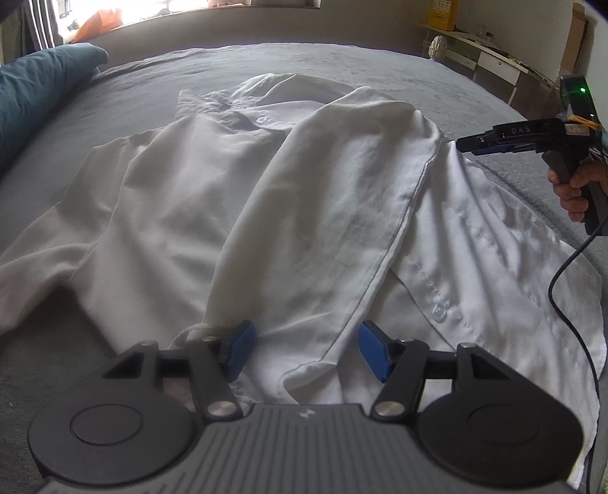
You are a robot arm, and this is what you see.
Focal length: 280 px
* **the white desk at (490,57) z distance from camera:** 991 millimetres.
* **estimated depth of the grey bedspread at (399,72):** 588 millimetres.
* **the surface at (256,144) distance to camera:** 251 millimetres.
